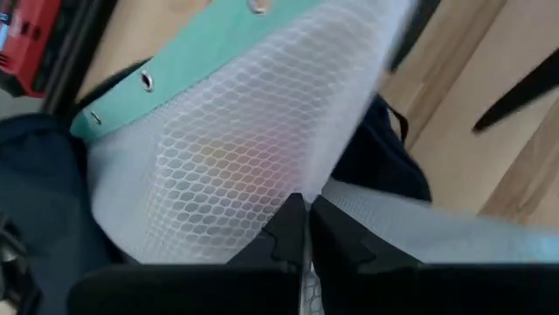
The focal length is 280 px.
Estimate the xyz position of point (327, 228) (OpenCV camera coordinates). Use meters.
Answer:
(0.012, 0.019, 0.077)

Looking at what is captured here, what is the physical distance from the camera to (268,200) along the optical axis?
0.116 meters

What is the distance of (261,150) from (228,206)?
0.026 m

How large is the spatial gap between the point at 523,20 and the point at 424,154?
0.125 m

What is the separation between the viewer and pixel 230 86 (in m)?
0.106

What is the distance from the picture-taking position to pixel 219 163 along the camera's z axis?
112 millimetres

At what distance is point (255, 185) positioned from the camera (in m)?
0.115

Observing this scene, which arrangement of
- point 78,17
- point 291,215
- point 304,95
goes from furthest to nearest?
point 78,17 → point 304,95 → point 291,215

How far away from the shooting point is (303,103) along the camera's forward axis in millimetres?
110

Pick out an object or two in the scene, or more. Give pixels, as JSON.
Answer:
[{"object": "teal band", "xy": [189, 57]}, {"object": "pale mesh pouch", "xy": [261, 139]}]

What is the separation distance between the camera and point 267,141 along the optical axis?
0.369 ft

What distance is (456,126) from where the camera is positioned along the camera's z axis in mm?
232

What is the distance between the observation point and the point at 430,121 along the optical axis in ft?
0.776

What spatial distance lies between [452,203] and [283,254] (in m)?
0.224

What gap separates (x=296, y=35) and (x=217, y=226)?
3.13 inches

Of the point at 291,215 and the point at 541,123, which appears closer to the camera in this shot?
the point at 291,215

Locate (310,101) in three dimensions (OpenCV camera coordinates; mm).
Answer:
(11, -23, 110)

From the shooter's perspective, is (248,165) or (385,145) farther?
(385,145)
